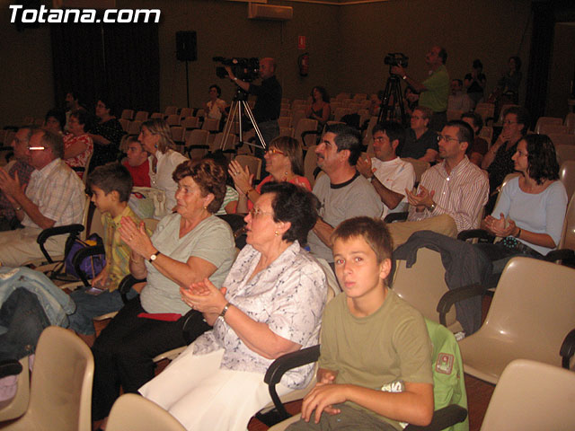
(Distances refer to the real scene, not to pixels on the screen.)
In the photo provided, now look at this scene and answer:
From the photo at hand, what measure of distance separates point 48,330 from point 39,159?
2.16m

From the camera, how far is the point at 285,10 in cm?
1466

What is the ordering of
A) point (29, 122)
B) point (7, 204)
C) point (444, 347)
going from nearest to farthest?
point (444, 347)
point (7, 204)
point (29, 122)

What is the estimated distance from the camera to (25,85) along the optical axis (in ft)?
38.0

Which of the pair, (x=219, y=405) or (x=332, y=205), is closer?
(x=219, y=405)

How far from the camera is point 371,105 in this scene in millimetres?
10688

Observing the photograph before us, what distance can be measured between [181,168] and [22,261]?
167cm

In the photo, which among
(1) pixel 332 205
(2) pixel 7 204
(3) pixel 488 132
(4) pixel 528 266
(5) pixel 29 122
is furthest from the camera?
(5) pixel 29 122

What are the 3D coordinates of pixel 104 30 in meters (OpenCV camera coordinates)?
(-4.48, -4.53, 12.41)

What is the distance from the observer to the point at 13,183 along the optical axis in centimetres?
331

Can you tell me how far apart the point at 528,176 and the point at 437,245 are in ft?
3.29

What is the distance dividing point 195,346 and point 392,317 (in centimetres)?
90

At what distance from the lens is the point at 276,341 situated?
179 cm

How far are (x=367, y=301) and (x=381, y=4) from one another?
1467 cm

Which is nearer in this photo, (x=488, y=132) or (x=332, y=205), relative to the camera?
(x=332, y=205)

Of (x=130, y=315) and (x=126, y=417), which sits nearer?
(x=126, y=417)

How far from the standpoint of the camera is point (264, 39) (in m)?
14.9

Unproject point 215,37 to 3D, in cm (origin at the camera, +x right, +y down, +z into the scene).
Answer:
(-200, -494, 1401)

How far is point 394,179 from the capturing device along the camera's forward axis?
3.78 metres

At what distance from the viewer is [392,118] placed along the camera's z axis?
8641 millimetres

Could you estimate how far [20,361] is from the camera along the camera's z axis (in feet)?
6.95

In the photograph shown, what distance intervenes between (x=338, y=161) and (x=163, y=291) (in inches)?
51.7

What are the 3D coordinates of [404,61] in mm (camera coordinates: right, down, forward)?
(1622, -2131, 7000)
